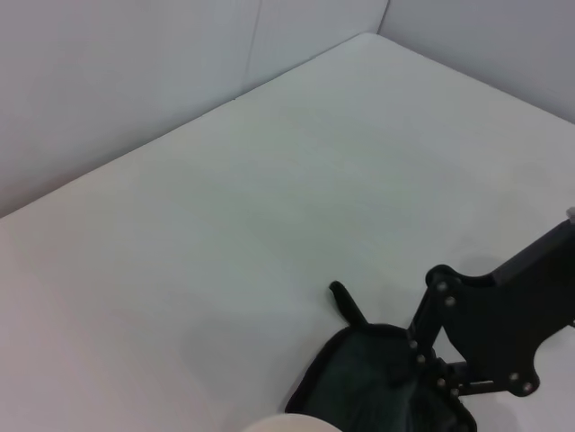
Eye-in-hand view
Prompt: distance from camera to the rag at (359, 382)? I need it in inches. Round it. Return JSON.
Response: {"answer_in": 15}

Prompt: Give the depth of the spot at (481, 389) relative to the camera. I need it in inches. Round it. Return JSON.
Response: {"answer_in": 14}

Prompt: Depth estimate for the spot at (387, 29), please. I need it in inches. Round it. Return JSON.
Response: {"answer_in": 36}

Prompt: Find out if the spot at (46, 305) is farther than 10 inches from the camera
Return JSON.
Response: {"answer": true}

Prompt: Quick one: depth of the spot at (271, 49)? I need it in inches. Round it. Return JSON.
Response: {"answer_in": 26}

